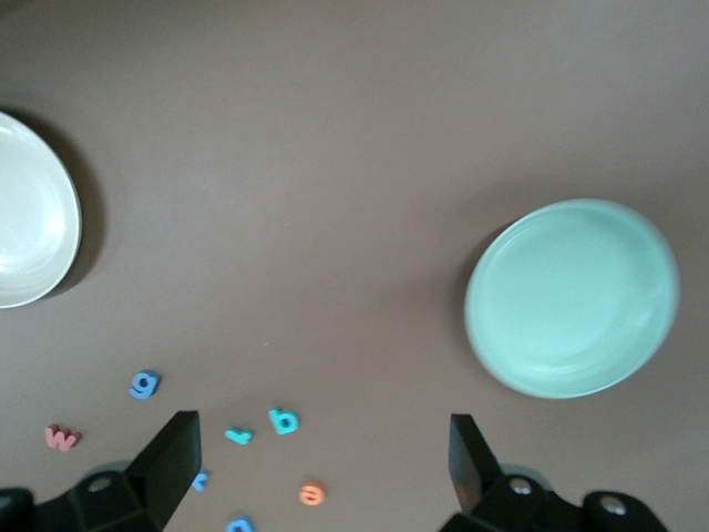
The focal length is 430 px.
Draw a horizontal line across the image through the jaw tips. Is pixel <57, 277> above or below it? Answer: above
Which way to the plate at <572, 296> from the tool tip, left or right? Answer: right
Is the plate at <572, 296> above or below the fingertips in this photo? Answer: above
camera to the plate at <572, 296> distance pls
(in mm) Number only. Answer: 433
